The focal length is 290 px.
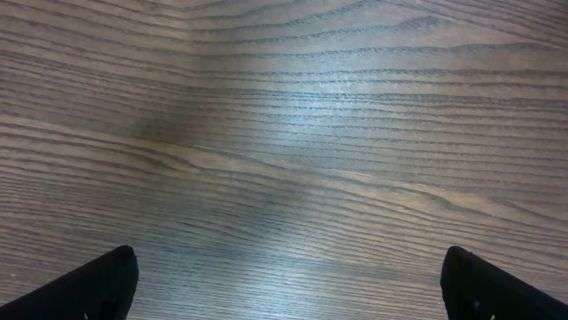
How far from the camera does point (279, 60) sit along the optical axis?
197mm

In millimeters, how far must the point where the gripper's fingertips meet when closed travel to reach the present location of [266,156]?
119

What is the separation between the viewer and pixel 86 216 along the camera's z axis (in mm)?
202

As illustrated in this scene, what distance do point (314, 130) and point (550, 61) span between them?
0.621 ft

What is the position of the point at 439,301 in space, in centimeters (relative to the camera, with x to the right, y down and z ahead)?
(4.6, 4.2, 8.5)

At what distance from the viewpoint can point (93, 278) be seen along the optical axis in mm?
73

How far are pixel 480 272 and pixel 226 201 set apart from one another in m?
0.167

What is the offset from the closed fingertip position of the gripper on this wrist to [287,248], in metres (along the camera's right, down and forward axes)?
(0.002, 0.034, 0.127)

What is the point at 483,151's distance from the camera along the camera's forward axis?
225 millimetres

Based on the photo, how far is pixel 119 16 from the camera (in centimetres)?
18.2

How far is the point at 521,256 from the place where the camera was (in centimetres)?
24.7

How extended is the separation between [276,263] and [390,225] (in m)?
0.095

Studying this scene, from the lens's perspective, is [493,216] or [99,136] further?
[493,216]

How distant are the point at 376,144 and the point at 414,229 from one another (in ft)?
0.256

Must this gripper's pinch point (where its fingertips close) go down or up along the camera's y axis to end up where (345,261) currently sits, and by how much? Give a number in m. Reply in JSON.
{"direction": "down", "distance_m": 0.047}

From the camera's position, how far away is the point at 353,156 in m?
0.215

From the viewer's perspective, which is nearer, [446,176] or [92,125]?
[92,125]

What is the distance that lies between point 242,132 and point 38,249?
0.168m

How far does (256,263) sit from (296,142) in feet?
0.322

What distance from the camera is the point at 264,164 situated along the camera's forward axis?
209 mm

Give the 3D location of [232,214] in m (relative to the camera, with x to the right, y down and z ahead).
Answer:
(-0.040, 0.040, 0.213)

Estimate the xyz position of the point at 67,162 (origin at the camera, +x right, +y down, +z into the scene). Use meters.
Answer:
(-0.149, 0.001, 0.195)

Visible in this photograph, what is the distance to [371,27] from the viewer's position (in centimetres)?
20.0

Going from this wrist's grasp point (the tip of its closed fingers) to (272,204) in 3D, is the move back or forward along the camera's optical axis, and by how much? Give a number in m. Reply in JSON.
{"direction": "forward", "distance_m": 0.119}
